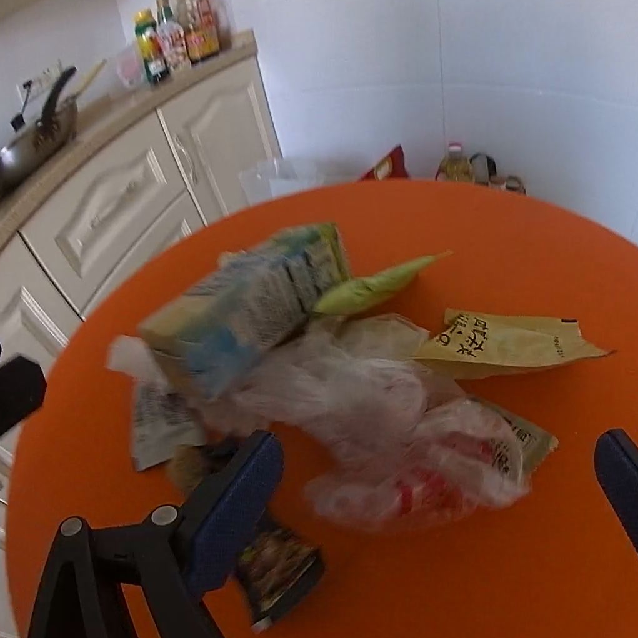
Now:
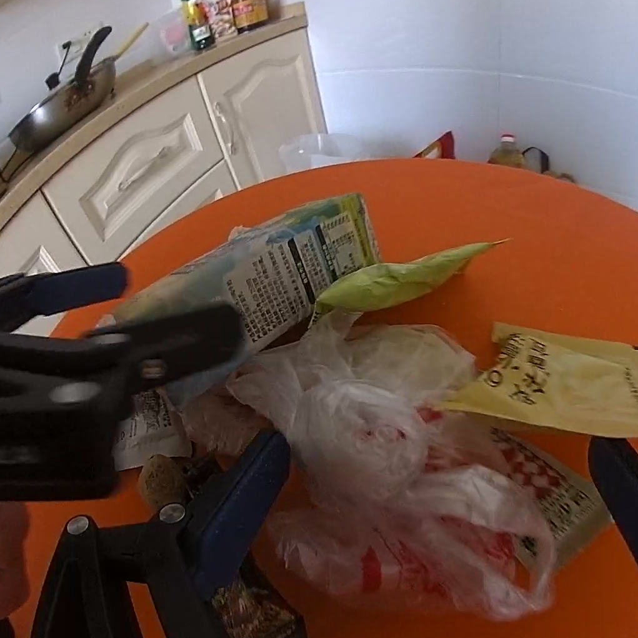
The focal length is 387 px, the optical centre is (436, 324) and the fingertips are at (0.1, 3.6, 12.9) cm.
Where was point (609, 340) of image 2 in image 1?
[543, 316]
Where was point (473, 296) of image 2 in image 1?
[429, 292]
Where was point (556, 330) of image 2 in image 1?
[498, 313]
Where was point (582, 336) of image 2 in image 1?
[520, 315]
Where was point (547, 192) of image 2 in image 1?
[493, 203]
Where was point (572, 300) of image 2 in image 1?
[513, 290]
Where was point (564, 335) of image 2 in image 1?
[505, 316]
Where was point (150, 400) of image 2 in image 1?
[169, 403]
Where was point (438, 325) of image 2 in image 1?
[399, 313]
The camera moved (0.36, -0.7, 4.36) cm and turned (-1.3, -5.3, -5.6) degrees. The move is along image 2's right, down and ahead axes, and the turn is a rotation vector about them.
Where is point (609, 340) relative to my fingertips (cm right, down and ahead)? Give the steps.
In image 1: (543, 316)
Lens distortion: too large to triangulate
Depth by eye ~ 17.8 cm
Right of the camera ~ 8.6 cm
Down from the camera ~ 0.8 cm
Offset = (right, down, depth) - fingertips = (8.6, 0.8, 17.8) - (0.1, 3.6, 12.9) = (8.5, -2.8, 4.9) cm
Would the fingertips close on that exact spot? no
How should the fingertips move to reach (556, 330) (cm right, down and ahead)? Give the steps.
In image 1: (498, 313)
Lens distortion: too large to triangulate
Depth by eye ~ 18.4 cm
Right of the camera ~ 5.9 cm
Down from the camera ~ 0.3 cm
Offset = (right, down, depth) - fingertips = (5.9, 0.3, 18.4) - (0.1, 3.6, 12.9) = (5.8, -3.3, 5.5) cm
Would the fingertips close on that exact spot? no
